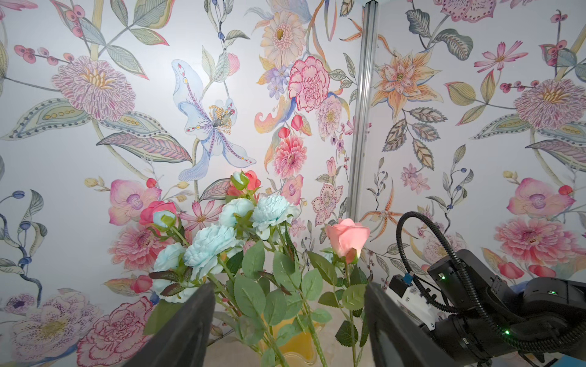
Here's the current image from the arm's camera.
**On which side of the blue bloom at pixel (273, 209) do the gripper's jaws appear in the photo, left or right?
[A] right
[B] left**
A

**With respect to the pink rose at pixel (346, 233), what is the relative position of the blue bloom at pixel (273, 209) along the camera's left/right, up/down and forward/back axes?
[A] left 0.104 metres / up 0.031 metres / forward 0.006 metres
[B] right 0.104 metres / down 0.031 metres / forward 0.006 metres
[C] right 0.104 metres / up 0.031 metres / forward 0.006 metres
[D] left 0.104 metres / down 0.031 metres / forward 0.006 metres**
A

